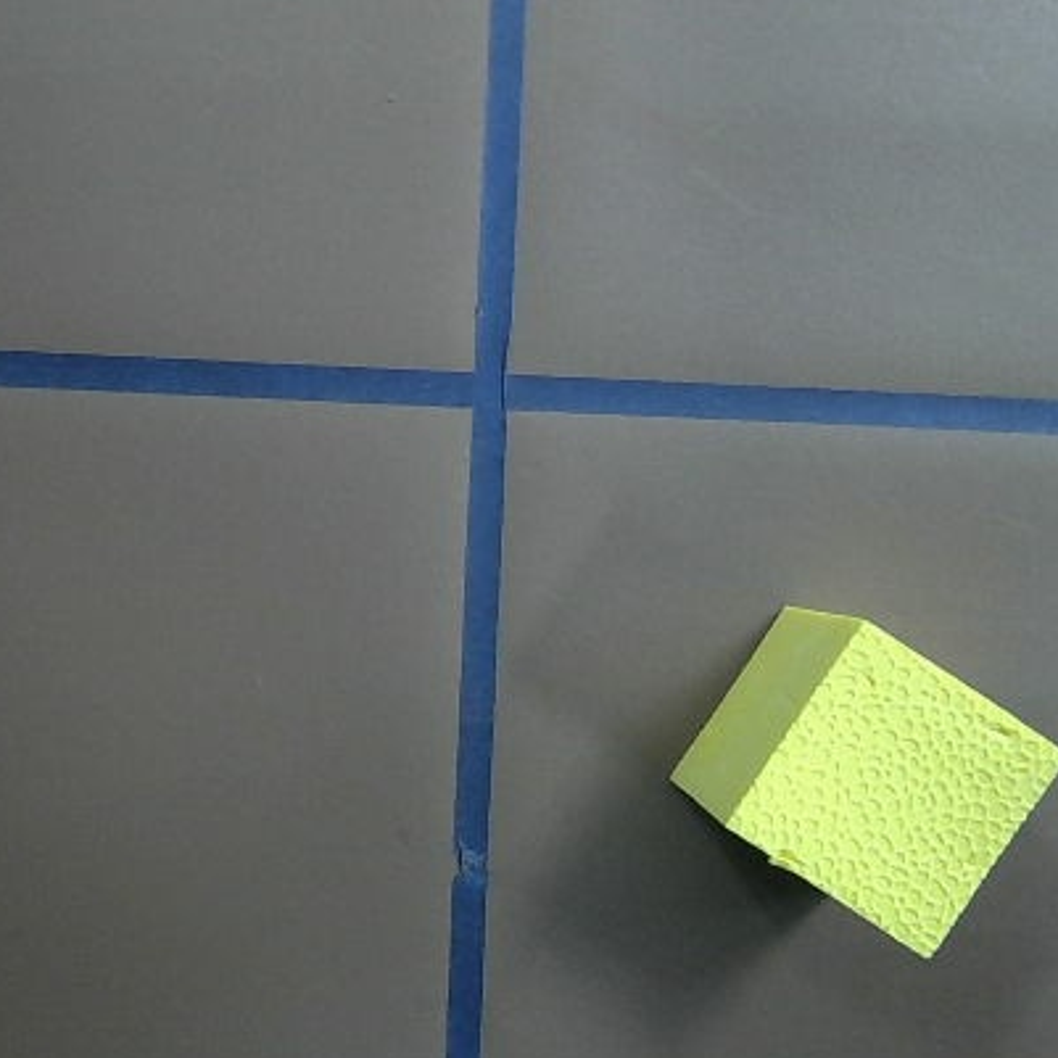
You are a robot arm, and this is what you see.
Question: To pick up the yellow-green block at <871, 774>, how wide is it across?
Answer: 3.1 in

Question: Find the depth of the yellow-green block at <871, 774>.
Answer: 11.5 in

